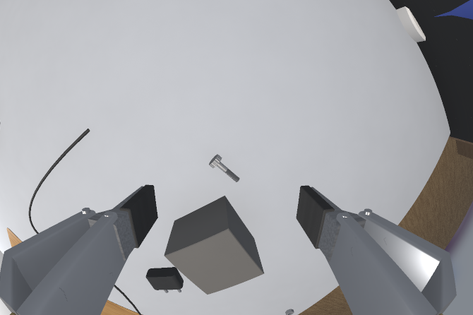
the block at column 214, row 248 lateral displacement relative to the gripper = left by 0.4 inches
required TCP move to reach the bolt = left by 0.1 inches, up by 0.6 inches, forward by 1.7 inches
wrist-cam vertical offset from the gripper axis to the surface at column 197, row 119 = up by 2.2 inches
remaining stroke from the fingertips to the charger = 1.5 inches
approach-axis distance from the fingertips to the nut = 2.8 inches
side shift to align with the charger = left by 2.8 inches
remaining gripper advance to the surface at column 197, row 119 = 1.8 inches
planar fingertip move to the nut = right by 4.1 inches, down by 10.1 inches
